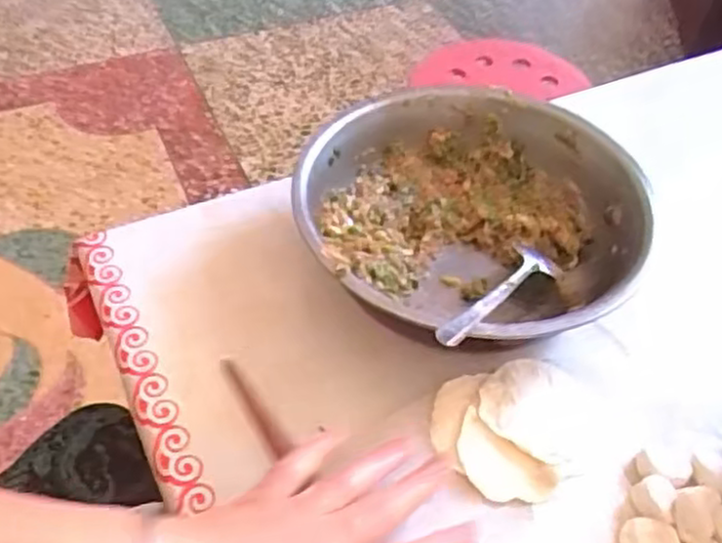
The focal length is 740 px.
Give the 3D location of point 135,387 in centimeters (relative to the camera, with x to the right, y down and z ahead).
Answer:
(-14.6, 7.5, 48.0)

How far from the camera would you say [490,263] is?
565 mm

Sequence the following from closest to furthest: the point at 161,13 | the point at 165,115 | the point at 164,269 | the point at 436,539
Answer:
1. the point at 436,539
2. the point at 164,269
3. the point at 165,115
4. the point at 161,13

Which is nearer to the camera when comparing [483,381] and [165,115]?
[483,381]

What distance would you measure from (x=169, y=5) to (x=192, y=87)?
345 millimetres

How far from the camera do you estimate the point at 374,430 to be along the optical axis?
0.429 metres

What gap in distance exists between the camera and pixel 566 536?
1.330 feet

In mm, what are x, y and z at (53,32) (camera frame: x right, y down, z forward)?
(-746, -579, 1798)

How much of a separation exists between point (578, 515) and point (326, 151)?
295 mm

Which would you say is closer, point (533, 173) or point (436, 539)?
point (436, 539)

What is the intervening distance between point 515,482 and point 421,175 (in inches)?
10.84

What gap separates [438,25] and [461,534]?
6.030ft

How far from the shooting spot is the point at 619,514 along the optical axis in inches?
16.20

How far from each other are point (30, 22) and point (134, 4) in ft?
0.912

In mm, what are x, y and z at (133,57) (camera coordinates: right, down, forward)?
(-553, -520, 1800)

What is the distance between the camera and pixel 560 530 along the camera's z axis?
40.7 cm

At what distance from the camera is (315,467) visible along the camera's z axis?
39.3cm

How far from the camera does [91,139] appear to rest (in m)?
1.564

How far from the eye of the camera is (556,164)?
1.928 ft

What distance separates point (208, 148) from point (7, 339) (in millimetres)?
596

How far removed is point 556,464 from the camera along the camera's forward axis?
16.67 inches

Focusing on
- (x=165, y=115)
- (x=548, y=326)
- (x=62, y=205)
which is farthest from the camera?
(x=165, y=115)

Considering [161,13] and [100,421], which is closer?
[100,421]
